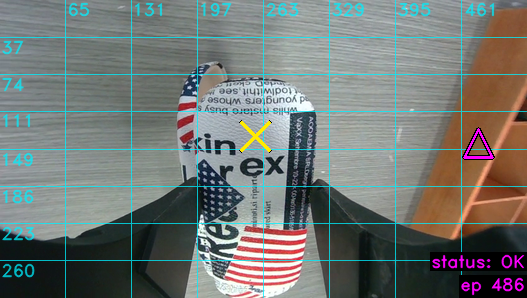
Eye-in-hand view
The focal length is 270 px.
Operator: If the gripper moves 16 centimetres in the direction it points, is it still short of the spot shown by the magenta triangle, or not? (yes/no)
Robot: No.
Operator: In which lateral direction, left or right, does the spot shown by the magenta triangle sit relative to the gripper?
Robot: Right.
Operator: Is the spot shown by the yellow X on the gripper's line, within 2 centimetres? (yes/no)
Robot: No.
